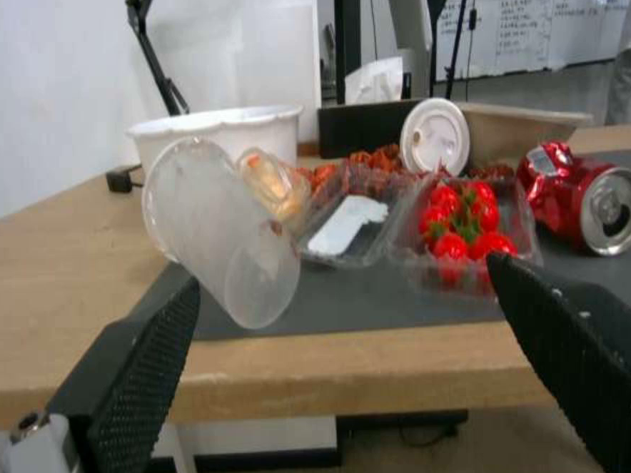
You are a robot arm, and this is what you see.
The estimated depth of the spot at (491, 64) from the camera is 96 inches.
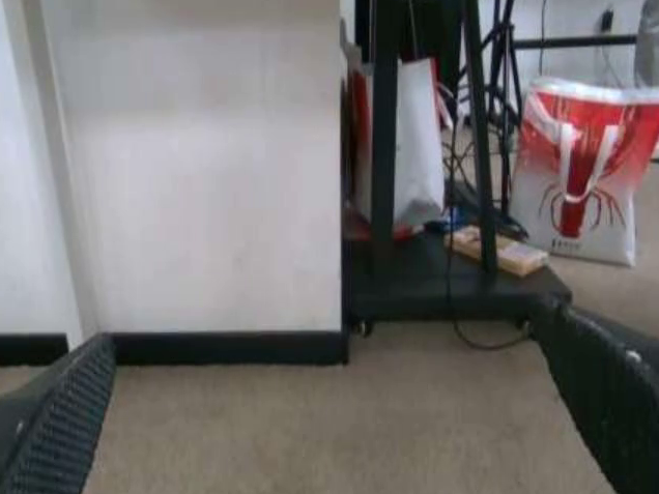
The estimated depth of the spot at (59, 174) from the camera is 29 inches.
